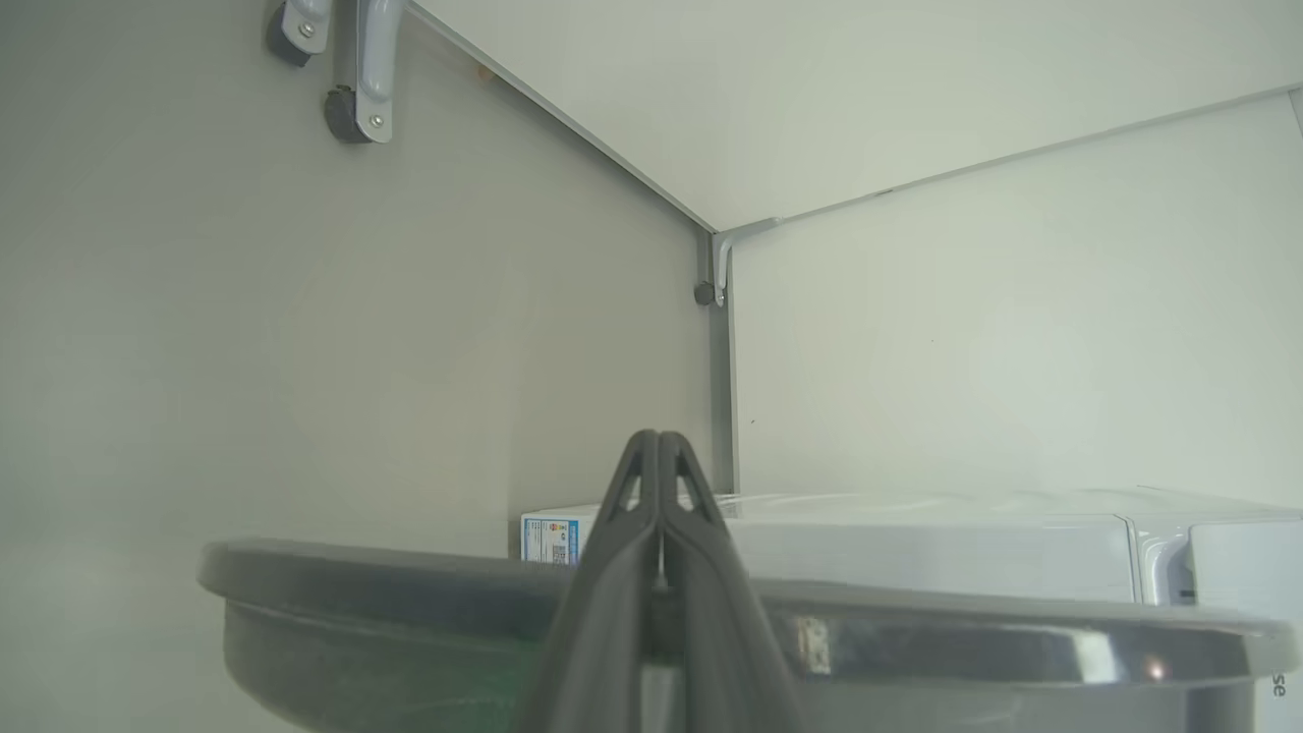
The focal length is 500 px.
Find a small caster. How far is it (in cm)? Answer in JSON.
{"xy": [341, 98], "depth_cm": 51.7}
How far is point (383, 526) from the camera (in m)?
0.527
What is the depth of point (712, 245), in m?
1.183
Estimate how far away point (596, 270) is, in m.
0.870
